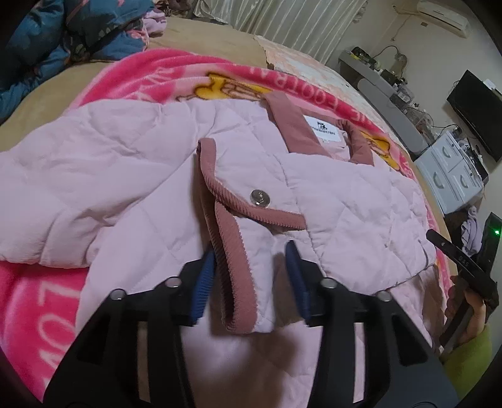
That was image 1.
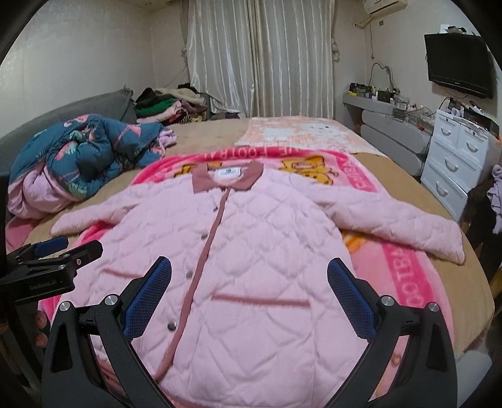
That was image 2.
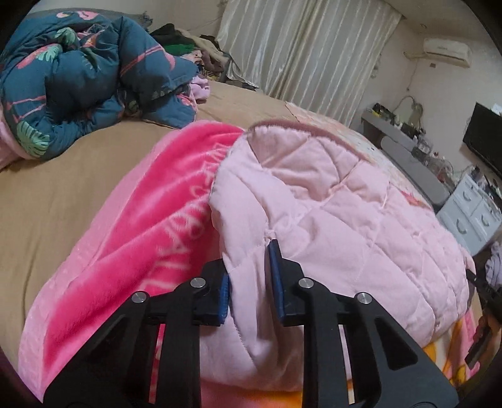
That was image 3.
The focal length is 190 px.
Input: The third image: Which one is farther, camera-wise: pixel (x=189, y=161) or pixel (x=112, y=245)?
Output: pixel (x=189, y=161)
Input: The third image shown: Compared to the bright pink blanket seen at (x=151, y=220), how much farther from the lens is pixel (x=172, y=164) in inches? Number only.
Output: 3.8
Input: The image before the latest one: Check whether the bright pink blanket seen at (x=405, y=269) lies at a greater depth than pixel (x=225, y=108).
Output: No
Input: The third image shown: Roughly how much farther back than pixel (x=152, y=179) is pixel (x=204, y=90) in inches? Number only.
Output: 17.4
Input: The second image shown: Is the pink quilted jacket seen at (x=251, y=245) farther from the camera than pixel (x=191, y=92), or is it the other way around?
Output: pixel (x=191, y=92)
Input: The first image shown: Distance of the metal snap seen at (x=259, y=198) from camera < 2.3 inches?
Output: No
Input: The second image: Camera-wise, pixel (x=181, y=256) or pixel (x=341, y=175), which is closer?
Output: pixel (x=181, y=256)
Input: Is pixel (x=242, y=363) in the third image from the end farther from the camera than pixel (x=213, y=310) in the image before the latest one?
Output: No
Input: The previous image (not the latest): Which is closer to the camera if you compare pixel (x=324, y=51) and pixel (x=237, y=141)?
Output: pixel (x=237, y=141)
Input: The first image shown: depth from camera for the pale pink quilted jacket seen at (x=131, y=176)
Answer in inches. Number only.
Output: 5.1
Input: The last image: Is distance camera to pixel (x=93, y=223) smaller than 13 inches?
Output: Yes
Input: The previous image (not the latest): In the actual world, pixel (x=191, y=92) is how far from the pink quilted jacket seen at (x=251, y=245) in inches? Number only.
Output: 103.6
